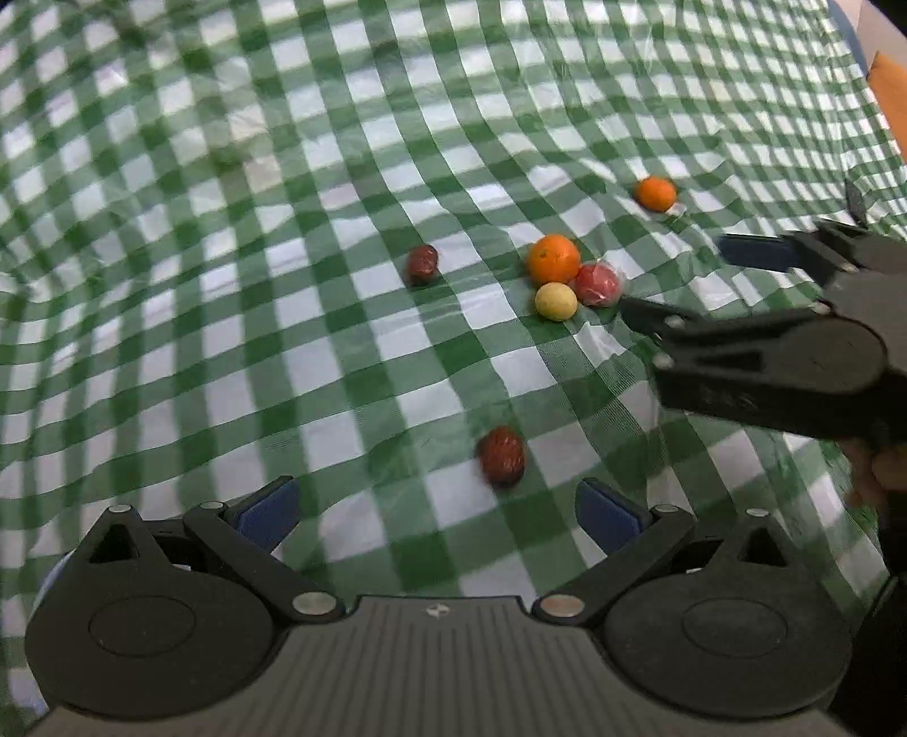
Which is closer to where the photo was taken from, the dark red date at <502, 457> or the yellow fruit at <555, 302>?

the dark red date

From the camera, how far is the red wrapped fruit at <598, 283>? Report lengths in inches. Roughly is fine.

around 11 inches

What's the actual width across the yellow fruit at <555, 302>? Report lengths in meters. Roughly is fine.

around 0.03 meters

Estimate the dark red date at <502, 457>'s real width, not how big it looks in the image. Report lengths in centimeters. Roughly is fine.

around 3 centimeters

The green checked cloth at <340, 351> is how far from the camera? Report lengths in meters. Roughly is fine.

around 0.27 meters

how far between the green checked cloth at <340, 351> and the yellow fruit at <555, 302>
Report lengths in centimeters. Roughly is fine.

around 14 centimeters

